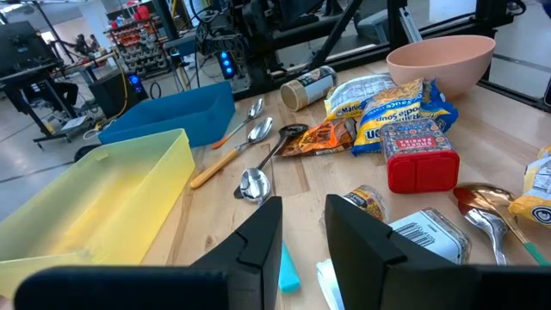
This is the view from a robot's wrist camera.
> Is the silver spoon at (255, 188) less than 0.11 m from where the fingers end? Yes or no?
no
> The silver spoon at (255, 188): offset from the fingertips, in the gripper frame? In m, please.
left: 0.040 m, down: 0.103 m and forward: 0.227 m
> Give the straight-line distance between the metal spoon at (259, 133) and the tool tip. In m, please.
0.396 m
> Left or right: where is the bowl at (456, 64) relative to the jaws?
right
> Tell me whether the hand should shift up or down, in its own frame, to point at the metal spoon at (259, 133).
down
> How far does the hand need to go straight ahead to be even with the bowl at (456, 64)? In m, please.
0.300 m
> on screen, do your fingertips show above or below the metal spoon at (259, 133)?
below
